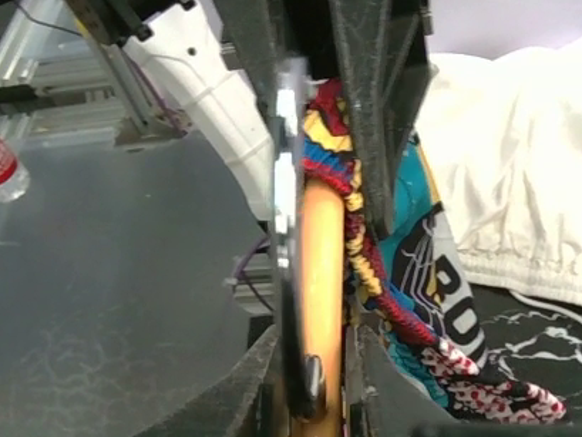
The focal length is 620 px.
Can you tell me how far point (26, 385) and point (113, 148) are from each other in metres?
0.357

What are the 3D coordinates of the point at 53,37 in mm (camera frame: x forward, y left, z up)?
(1074, 385, 294)

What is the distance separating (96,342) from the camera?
0.715 metres

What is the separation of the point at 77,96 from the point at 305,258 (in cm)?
94.4

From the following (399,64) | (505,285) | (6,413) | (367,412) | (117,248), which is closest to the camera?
(367,412)

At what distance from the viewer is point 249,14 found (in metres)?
0.182

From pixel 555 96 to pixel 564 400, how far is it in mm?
342

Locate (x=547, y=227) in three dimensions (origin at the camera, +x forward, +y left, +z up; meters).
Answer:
(0.624, -0.269, -0.009)

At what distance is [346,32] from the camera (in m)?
0.175

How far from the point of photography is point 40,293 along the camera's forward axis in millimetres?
779

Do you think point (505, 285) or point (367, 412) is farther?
point (505, 285)

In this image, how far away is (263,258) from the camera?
0.727m

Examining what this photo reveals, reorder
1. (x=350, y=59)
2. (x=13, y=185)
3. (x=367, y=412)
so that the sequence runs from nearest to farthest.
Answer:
(x=367, y=412)
(x=350, y=59)
(x=13, y=185)

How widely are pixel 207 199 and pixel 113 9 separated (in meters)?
0.335

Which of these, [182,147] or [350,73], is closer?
[350,73]

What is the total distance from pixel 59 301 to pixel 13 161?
22.2 cm

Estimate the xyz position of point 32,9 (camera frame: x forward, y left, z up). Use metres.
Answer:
(1.137, 0.443, 0.358)

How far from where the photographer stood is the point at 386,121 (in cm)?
20.6

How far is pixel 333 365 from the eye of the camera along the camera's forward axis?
132mm

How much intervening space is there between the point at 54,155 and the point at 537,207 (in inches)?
26.54

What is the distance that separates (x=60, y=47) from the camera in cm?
105.1

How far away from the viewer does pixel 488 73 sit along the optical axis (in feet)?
2.543

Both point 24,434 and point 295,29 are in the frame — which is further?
point 24,434
